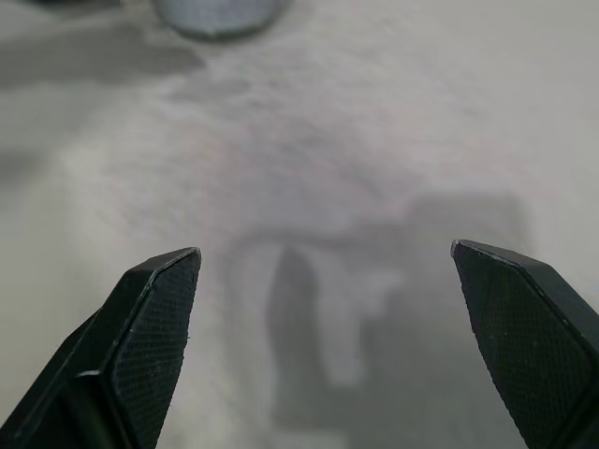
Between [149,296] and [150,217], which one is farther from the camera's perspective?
[150,217]

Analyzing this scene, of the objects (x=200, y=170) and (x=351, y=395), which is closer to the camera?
(x=351, y=395)

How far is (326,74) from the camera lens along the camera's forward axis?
25.2cm

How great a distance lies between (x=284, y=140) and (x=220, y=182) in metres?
0.046

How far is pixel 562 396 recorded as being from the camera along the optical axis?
2.43 inches

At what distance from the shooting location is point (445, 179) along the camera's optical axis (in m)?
0.196

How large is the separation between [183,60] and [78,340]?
262mm

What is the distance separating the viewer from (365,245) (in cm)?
17.9

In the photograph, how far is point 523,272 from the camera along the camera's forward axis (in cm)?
7.4

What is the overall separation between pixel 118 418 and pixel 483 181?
193 millimetres

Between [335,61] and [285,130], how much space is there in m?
0.074

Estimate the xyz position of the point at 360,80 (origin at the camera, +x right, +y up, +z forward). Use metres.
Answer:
(0.043, 0.097, 0.245)

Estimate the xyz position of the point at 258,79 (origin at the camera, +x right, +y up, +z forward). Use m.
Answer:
(-0.026, 0.102, 0.256)

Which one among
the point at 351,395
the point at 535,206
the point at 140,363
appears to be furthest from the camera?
the point at 535,206

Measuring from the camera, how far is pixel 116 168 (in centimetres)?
22.4

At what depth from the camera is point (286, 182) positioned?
205 mm

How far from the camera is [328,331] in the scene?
16.0 cm

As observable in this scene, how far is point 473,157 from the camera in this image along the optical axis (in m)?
0.203

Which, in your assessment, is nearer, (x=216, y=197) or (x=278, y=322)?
(x=278, y=322)

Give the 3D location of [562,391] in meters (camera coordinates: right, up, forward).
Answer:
(0.045, -0.028, 0.062)

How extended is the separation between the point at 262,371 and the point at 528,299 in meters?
0.113

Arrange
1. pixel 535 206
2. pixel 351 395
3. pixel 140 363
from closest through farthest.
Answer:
pixel 140 363 < pixel 351 395 < pixel 535 206
